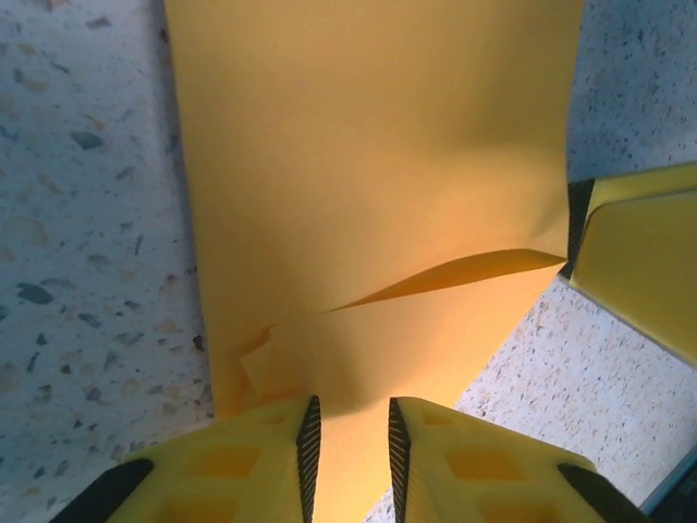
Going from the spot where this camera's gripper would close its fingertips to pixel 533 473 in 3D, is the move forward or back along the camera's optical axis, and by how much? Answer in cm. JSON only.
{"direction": "back", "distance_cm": 3.4}

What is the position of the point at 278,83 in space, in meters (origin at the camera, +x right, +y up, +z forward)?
(-0.013, 0.032, 0.075)

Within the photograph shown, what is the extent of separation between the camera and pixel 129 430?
83 mm

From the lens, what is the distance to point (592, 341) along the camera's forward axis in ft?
0.610

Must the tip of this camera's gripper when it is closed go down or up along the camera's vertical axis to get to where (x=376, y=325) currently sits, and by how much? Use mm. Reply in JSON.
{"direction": "up", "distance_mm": 19}

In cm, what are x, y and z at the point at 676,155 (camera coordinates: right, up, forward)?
(14.5, 4.7, 18.5)

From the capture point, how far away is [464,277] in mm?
107

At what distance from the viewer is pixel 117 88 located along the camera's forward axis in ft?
0.223

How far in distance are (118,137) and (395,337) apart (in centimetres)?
7.1

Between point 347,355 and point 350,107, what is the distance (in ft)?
0.176

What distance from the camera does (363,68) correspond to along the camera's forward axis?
8.3 centimetres

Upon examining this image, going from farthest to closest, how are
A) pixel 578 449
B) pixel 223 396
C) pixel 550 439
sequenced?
pixel 578 449
pixel 550 439
pixel 223 396

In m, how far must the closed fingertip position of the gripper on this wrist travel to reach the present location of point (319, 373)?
0.012

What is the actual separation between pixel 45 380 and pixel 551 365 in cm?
16.8

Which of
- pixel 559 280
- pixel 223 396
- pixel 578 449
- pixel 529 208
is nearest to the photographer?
pixel 223 396

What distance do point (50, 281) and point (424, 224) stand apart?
0.075 meters

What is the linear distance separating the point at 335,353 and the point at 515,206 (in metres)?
0.062

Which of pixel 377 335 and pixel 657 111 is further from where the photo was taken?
pixel 657 111

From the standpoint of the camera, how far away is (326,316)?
0.092 meters

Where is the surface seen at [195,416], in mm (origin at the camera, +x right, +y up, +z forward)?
(-33, -33, 90)

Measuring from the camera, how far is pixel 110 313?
0.076 metres

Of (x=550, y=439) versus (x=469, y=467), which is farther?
(x=550, y=439)

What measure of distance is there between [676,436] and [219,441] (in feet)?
1.154

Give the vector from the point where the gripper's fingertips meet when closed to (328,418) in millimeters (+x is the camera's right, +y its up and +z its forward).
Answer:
(-6, -3, 7)

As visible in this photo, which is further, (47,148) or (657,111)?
(657,111)

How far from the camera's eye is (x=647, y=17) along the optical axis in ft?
0.477

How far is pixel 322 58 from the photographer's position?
0.078m
